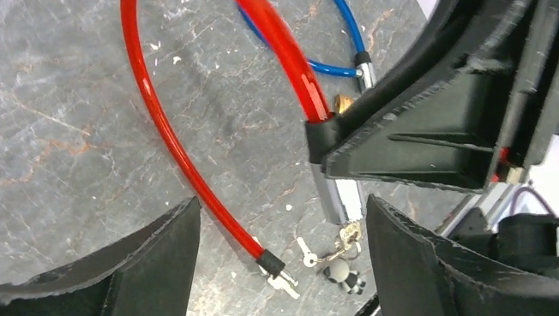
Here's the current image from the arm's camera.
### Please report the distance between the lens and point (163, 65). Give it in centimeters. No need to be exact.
39 centimeters

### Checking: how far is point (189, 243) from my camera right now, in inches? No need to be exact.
5 inches

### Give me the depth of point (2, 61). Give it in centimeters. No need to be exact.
32 centimeters

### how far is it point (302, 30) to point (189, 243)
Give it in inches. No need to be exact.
17 inches

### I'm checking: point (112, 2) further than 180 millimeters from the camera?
yes

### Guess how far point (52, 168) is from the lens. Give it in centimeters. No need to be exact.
31 centimeters

